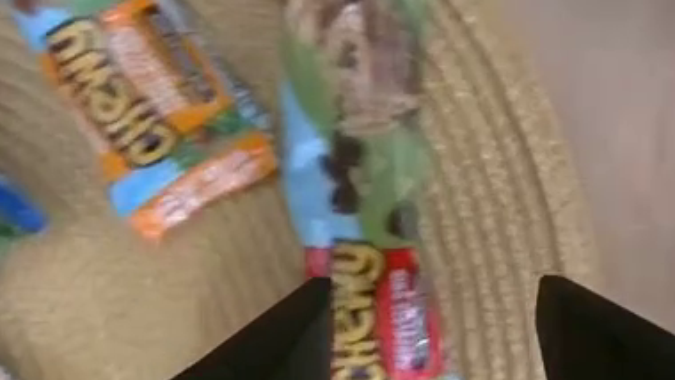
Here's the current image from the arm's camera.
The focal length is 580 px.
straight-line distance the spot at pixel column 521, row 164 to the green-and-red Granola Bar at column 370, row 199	38 mm
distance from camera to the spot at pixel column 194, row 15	138 mm
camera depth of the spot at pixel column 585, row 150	136 mm
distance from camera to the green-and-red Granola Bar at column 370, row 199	131 mm
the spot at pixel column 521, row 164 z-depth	137 mm
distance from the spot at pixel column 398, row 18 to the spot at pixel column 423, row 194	41 mm
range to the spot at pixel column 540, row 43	135 mm
